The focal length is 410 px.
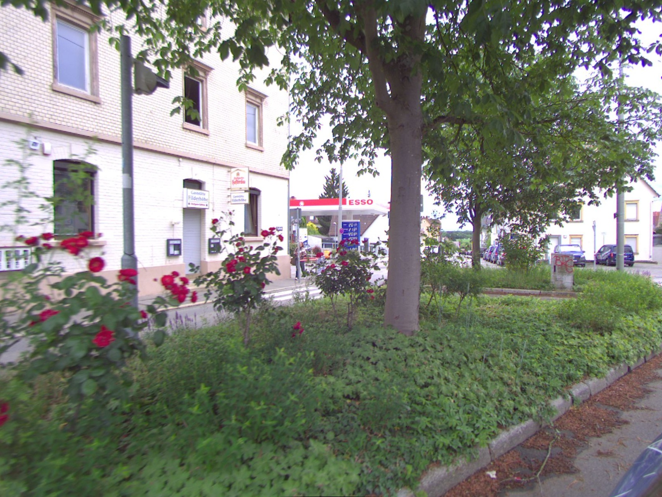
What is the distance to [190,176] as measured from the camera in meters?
13.4

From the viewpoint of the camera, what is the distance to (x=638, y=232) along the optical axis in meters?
38.2

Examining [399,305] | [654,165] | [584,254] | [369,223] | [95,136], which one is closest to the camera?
[399,305]

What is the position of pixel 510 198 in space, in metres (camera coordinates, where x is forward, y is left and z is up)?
(13.32, -5.83, 1.57)

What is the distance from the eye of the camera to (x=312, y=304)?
23.6 ft

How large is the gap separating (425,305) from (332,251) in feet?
8.24

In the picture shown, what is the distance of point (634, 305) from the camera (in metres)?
6.29

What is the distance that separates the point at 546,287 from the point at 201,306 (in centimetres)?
994

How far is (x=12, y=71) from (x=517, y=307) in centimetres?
697

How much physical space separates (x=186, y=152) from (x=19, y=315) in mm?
6435

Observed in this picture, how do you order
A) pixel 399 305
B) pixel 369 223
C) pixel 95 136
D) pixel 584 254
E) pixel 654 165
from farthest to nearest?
pixel 369 223, pixel 584 254, pixel 654 165, pixel 95 136, pixel 399 305

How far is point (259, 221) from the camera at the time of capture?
16.8 m

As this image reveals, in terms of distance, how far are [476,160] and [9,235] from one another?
9.81m

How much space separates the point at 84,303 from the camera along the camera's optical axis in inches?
399

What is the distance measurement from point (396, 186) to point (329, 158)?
2.96 metres

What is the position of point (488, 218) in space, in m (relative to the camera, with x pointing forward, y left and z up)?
(15.95, -6.10, 1.13)

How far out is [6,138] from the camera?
8744 mm

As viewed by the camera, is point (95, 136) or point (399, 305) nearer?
point (399, 305)

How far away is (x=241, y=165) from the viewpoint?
50.4 ft

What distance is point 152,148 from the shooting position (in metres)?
11.8

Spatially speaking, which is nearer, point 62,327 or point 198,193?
point 62,327

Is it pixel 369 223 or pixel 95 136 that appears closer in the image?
pixel 95 136

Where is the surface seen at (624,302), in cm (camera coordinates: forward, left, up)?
(634, -452, -81)
